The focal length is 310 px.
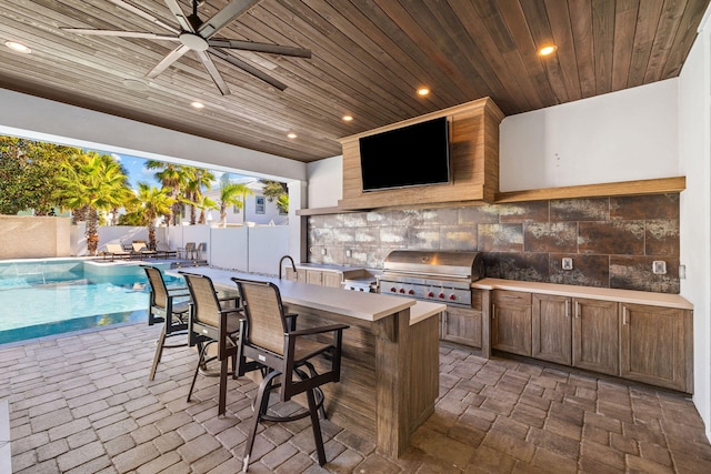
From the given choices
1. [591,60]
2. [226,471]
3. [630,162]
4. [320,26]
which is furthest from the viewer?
[630,162]

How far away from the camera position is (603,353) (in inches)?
115

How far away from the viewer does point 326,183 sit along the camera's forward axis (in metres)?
6.12

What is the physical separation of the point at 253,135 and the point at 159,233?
47.4 ft

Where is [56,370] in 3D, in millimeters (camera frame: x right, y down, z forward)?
(-3061, 1363, 3158)

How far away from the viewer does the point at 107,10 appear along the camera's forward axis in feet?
6.84

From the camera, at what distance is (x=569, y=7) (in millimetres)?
2047

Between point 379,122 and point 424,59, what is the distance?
1.55 metres

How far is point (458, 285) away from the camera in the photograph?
145 inches

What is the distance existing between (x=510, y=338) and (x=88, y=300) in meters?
8.36

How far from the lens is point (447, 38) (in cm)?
237

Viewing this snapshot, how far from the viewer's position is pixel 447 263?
13.1 feet

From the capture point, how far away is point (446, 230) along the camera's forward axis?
175 inches

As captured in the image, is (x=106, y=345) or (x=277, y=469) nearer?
(x=277, y=469)

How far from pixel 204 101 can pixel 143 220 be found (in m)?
16.7

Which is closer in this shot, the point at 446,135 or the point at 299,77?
the point at 299,77

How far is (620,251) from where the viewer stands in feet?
10.7

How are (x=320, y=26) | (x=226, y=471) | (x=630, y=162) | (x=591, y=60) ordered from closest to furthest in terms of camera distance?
(x=226, y=471), (x=320, y=26), (x=591, y=60), (x=630, y=162)

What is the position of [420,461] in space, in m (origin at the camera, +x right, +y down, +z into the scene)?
(0.40, 1.39, 1.91)

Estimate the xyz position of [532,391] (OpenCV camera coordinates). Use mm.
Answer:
(1613, 1406, 2812)

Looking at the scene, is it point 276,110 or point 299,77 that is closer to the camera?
point 299,77

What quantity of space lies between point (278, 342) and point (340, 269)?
3.39 metres

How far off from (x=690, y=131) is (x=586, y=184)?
3.04 feet
